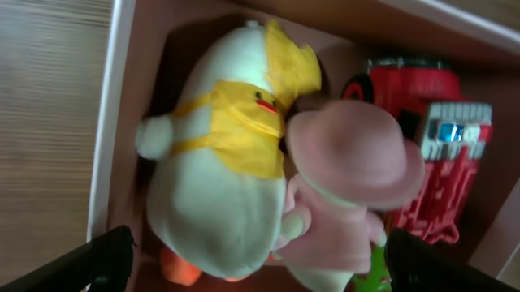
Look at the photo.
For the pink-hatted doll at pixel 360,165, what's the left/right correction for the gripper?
Right: 4.6 centimetres
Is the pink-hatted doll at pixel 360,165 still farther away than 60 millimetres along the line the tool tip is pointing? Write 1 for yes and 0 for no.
0
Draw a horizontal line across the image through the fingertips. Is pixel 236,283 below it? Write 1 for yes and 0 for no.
1
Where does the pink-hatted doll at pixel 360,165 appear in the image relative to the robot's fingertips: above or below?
Above
